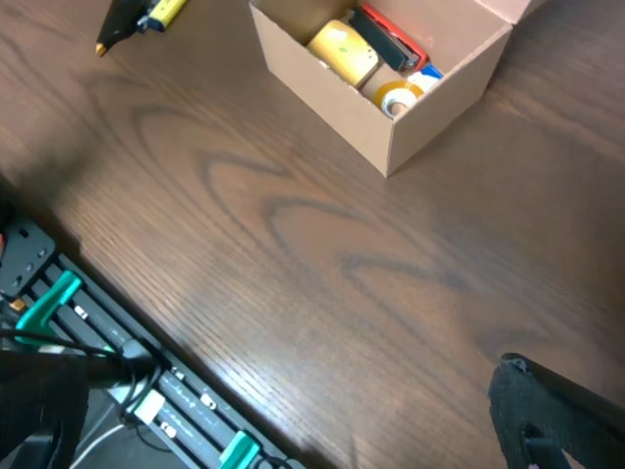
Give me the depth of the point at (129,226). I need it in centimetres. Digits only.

44.1

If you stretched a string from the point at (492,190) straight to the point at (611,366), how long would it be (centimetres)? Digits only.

17.3

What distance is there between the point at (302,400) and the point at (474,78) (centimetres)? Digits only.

32.1

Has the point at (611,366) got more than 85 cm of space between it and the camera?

No.

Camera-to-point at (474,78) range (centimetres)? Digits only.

38.1

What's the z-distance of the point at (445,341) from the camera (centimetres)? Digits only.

37.4

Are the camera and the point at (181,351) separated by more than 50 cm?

No.

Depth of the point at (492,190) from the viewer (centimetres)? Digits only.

41.3

